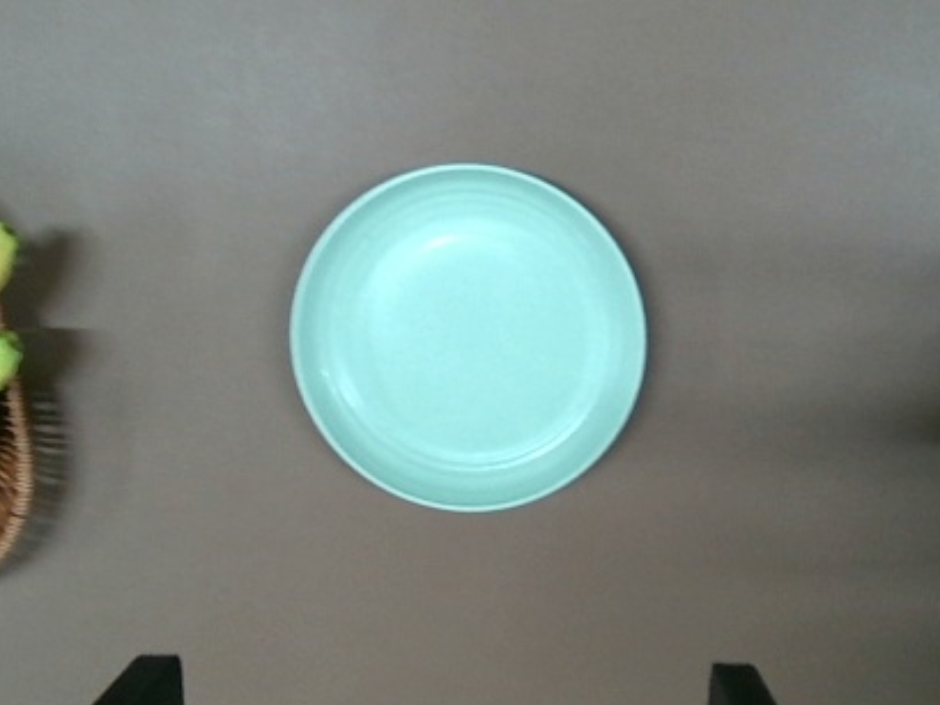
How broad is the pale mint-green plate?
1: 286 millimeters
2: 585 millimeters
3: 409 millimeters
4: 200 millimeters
4
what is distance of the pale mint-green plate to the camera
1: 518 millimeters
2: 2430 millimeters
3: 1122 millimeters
1
